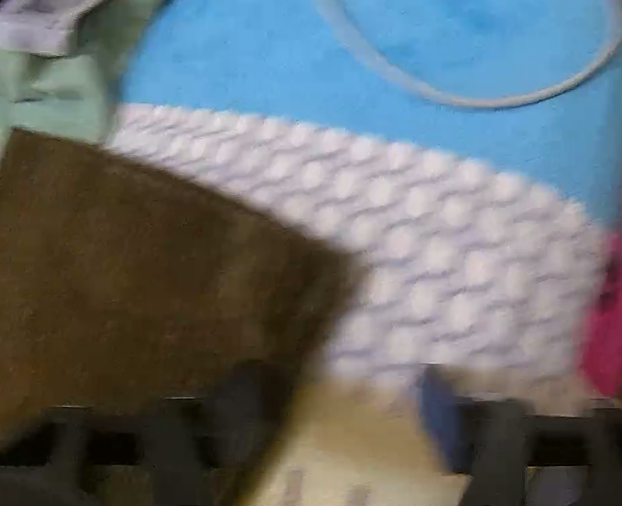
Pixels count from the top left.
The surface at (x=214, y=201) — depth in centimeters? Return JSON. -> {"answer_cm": 20.3}
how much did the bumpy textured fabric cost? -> can't tell from the photo
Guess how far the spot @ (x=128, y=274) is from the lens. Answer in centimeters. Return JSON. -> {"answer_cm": 20.6}
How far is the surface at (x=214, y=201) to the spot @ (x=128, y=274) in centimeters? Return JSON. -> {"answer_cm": 4.9}
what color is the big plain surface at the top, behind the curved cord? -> it's bright blue.
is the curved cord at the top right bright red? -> no, it's whitish grey
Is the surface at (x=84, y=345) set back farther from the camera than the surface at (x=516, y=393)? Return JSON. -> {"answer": true}
